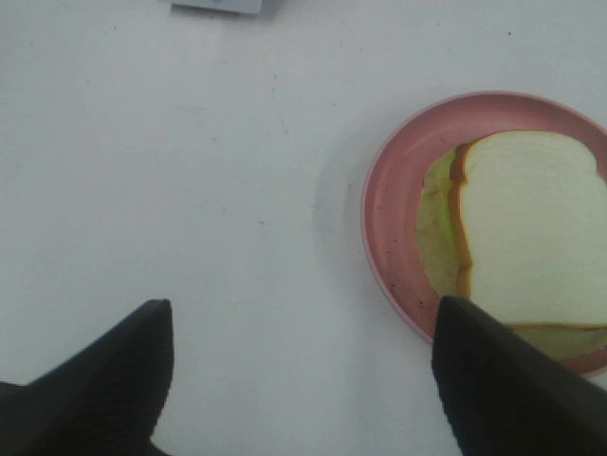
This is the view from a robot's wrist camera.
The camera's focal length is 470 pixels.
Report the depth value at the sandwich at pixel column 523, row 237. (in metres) 0.303 m from the camera.
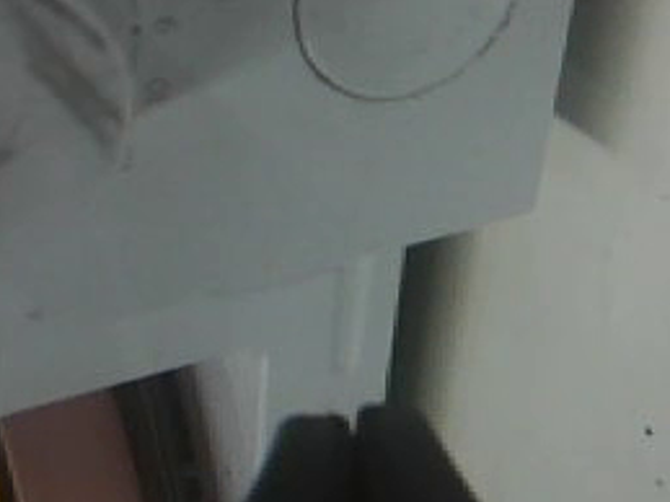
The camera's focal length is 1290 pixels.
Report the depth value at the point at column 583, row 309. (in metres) 0.233 m from the camera.
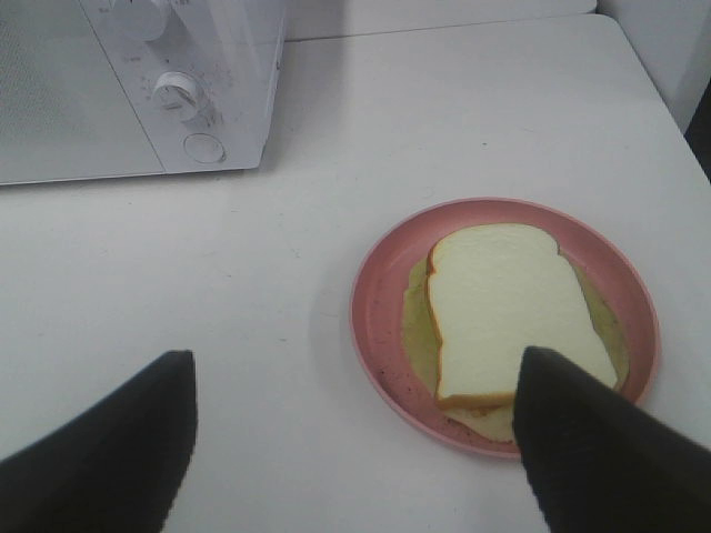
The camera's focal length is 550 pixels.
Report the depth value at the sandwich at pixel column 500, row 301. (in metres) 0.379 m from the camera.
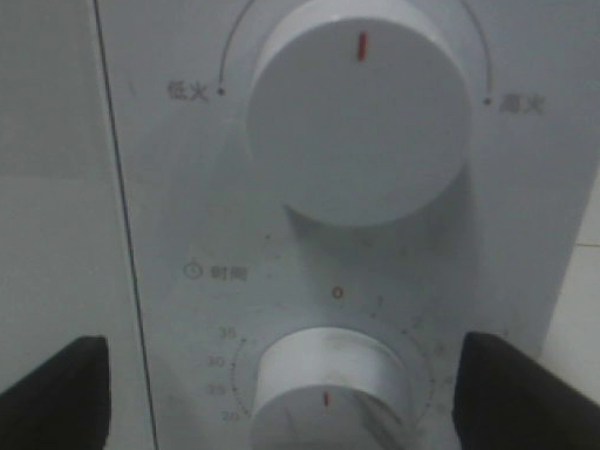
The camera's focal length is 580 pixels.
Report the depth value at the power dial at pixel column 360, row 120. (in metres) 0.092 m from the camera.
